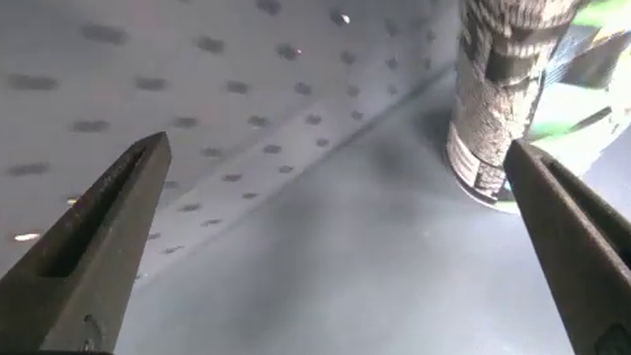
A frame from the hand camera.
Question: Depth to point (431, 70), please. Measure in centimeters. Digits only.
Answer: 24.5

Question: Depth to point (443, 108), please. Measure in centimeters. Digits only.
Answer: 25.0

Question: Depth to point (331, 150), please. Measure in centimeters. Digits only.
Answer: 24.3

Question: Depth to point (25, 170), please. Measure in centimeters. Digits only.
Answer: 13.7

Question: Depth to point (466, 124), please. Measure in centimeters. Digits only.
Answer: 17.7

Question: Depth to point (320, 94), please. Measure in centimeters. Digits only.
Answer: 19.8

